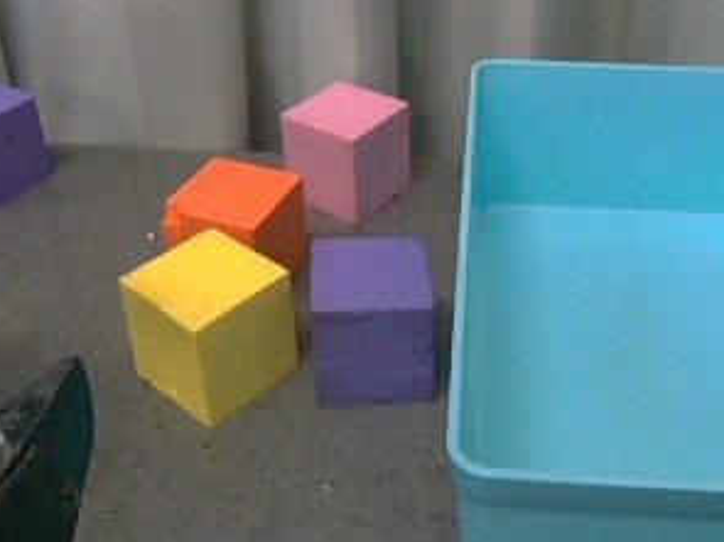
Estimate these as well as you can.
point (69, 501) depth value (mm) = 97
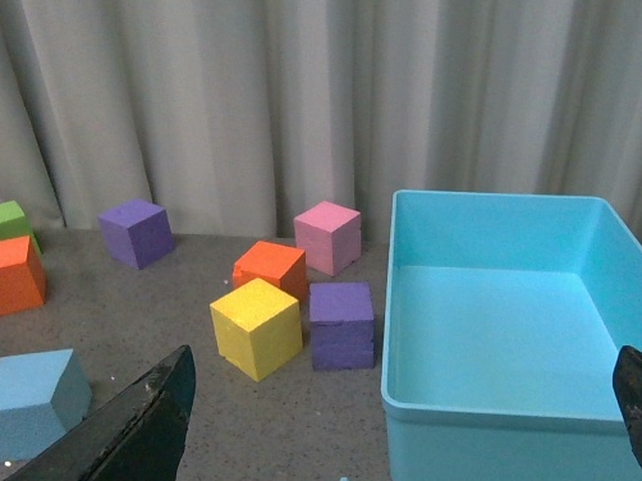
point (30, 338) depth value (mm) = 552
